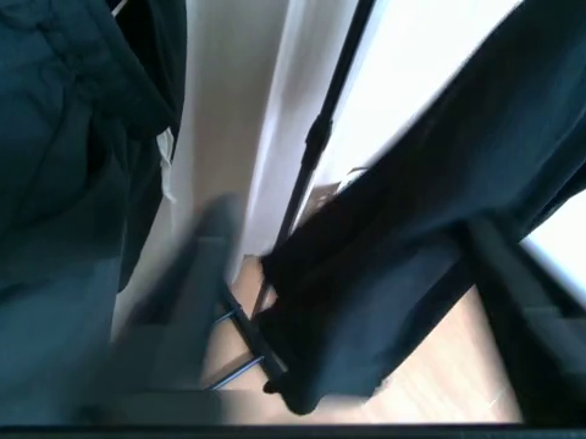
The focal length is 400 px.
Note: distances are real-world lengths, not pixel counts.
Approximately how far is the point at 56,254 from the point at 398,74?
0.81m

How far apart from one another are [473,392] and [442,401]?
12.7cm

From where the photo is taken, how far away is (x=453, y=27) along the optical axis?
2.631 feet

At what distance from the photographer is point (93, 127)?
0.25m

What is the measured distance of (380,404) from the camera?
1176 mm

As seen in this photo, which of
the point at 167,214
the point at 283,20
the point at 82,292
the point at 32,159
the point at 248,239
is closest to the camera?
the point at 32,159

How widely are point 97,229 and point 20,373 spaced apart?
134 millimetres

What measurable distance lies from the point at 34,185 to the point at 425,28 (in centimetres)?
78.9

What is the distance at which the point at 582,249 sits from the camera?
4.133 feet

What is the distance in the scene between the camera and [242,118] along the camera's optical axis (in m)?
0.77

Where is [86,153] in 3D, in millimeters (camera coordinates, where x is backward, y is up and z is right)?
(-245, 40, -123)

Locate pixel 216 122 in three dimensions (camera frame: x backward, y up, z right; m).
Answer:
(-0.758, 0.183, -0.142)

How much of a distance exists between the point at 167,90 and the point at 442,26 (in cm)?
67.2

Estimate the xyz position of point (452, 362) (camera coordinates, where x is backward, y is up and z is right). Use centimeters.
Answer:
(-131.5, -48.8, 54.3)

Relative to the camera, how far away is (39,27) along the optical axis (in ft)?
0.73

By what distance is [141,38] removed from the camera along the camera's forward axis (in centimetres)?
34.1

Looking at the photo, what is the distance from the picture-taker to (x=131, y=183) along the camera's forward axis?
1.063 feet

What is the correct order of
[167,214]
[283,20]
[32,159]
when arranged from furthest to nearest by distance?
[167,214], [283,20], [32,159]

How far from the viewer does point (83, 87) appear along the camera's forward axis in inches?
9.84

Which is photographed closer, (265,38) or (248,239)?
(265,38)

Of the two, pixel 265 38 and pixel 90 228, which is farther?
pixel 265 38

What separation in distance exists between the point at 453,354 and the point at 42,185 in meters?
1.40

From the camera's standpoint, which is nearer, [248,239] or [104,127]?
[104,127]
